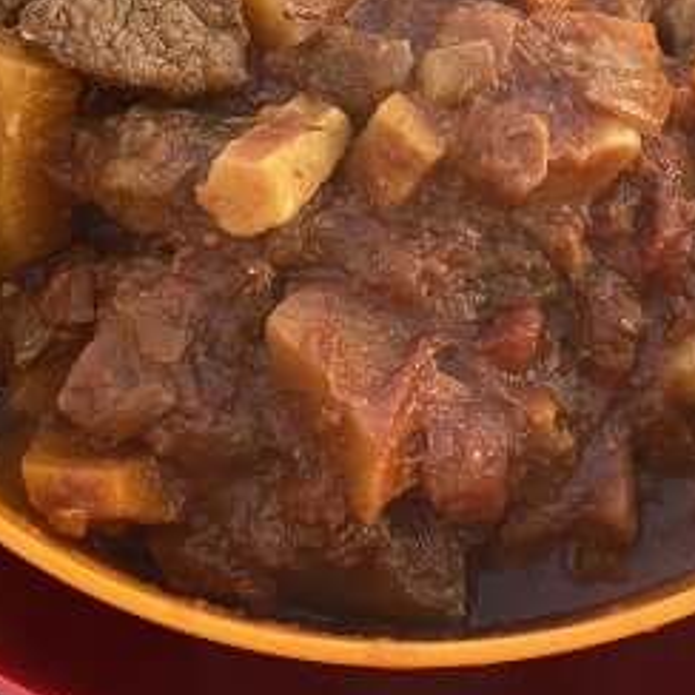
I'd like to know the distance between the potato chunk at x=9, y=140 and the chunk of beef at x=146, y=18. (Unit: cm) -> 3.2 cm
How far does the chunk of beef at x=146, y=18 lie from the point of view of this shot? (Unit: cm) -> 44.3 cm
